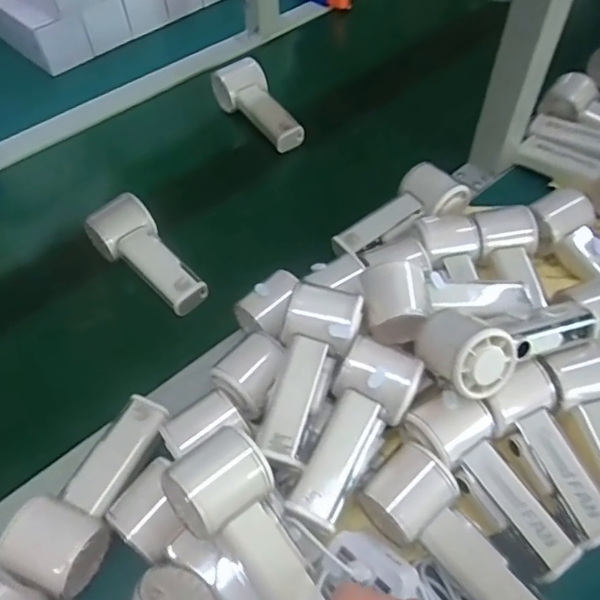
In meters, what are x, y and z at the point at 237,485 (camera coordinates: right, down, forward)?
(-0.041, 0.122, 0.366)

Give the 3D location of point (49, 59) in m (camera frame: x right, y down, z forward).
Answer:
(-0.363, -0.347, 0.804)

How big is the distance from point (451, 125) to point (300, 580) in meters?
0.54

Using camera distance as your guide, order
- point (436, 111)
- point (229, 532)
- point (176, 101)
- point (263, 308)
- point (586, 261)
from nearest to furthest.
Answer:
point (229, 532)
point (263, 308)
point (586, 261)
point (436, 111)
point (176, 101)

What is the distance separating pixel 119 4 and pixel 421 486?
0.81m

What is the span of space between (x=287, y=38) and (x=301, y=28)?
3.6 centimetres

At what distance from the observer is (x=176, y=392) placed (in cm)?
53.2

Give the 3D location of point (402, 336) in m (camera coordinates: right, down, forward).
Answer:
(0.091, 0.032, 0.493)

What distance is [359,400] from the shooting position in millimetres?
427

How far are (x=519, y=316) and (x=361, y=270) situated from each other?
0.14 meters

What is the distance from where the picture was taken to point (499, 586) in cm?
38.9

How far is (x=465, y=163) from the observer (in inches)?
27.05

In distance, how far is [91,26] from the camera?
0.82 metres

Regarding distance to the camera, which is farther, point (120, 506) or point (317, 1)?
point (317, 1)

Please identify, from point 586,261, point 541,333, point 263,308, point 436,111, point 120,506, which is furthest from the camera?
point 436,111

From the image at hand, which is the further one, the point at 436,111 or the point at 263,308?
the point at 436,111

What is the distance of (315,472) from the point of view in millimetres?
408

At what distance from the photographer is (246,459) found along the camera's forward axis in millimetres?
373

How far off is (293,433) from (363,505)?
3.48 inches

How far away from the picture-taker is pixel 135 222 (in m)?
0.59

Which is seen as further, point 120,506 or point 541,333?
point 541,333

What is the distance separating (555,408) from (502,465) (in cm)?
6.7

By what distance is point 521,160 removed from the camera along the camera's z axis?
2.247 feet
